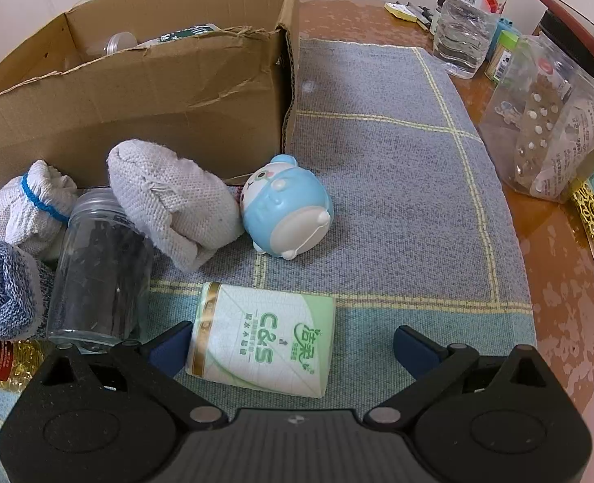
- viewer distance to point column 425, row 316: 0.15 m.
- point column 241, row 208 camera range: 0.15 m.
- point column 383, row 294 vs point column 502, row 134 nearer: Point column 383, row 294.
- range to point column 465, row 310: 0.15 m.
- measured depth of point column 313, row 333: 0.12 m.
- point column 290, row 287 depth estimate: 0.16 m.
- 3D dist point column 465, row 310 to point column 425, row 316: 0.03 m.
- point column 290, row 287 ↔ point column 313, row 333 distance: 0.04 m.
